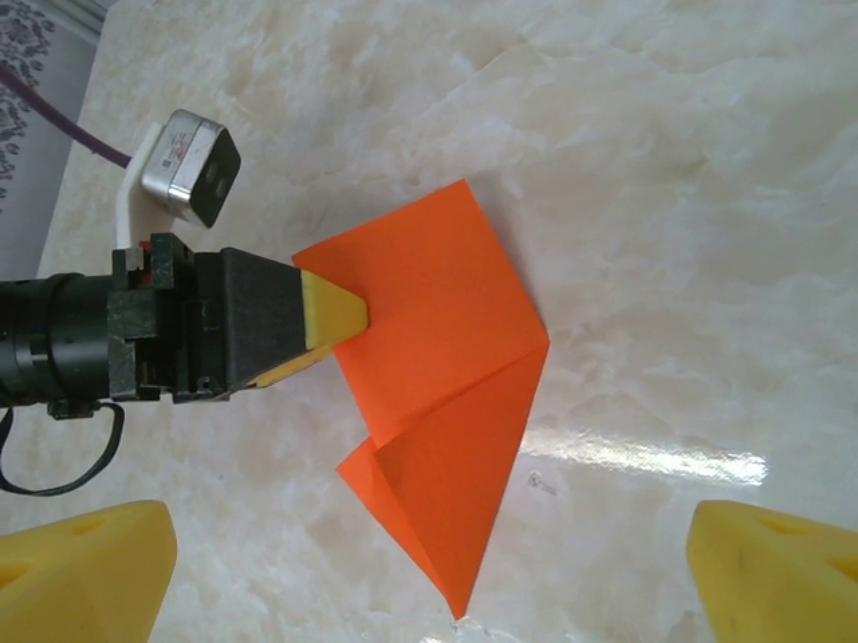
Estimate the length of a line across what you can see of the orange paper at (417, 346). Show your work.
Physical span ≈ 15.5 cm
Opposite edges: (364, 225), (494, 519)
Apparent span = √((494 − 364)² + (519 − 225)²) = 321 px
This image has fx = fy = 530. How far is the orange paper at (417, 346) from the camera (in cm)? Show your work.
Distance = focal length × physical span ÷ apparent span = 530 × 15.5 ÷ 321 = 25.6 cm
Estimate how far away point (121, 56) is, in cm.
61.0
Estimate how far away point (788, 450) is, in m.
0.188
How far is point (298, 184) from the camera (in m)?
0.375
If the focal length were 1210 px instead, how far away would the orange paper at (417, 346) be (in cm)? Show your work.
Distance = focal length × physical span ÷ apparent span = 1210 × 15.5 ÷ 321 = 58.4 cm
